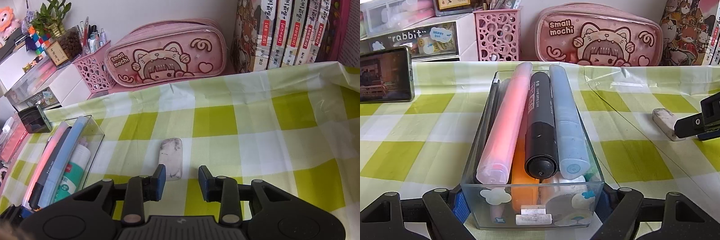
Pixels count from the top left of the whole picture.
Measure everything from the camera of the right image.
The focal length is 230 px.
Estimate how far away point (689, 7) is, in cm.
28.2
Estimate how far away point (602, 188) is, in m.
0.110
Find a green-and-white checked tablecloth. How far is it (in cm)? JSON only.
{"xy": [391, 146], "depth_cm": 19.5}
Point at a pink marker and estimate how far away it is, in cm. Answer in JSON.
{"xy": [506, 122], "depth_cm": 13.6}
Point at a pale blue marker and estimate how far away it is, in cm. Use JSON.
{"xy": [567, 122], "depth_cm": 14.2}
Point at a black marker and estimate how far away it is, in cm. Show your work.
Position in the image: (540, 128)
Edges: (527, 127), (555, 125)
Apparent size = √((555 - 527)² + (127 - 125)²) = 28 px
Real size ≈ 1.6 cm
Distance = focal length · real size / apparent size = 230 · 1.6 / 28 = 13.1 cm
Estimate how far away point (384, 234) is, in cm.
5.8
